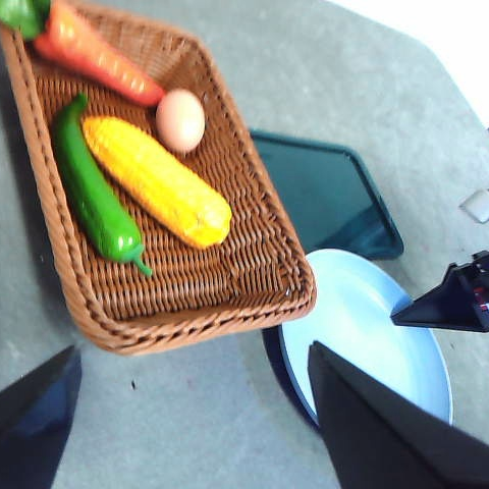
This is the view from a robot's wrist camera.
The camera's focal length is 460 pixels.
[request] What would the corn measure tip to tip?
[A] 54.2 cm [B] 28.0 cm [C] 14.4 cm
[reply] C
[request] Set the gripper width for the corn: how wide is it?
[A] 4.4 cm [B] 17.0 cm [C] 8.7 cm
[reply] A
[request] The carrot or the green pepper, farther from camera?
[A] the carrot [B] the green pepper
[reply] A
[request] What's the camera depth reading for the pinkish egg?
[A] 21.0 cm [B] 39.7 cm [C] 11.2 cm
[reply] B
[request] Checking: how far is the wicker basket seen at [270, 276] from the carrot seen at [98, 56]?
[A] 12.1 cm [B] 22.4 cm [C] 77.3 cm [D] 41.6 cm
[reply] B
